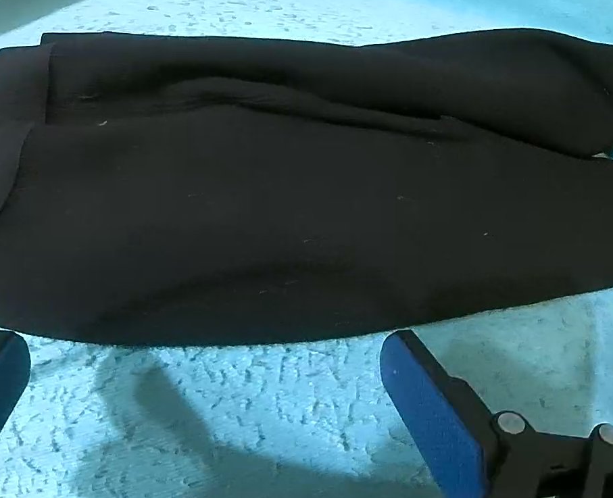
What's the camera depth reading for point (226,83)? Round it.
About 0.19 m from the camera.
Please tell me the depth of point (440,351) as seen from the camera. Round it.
Close to 0.15 m.
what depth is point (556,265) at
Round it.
Approximately 0.18 m.
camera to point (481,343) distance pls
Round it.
Its depth is about 0.15 m.
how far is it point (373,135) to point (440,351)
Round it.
Somewhere around 0.11 m.
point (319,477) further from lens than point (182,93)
no
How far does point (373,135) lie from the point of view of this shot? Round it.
Its depth is about 0.20 m.
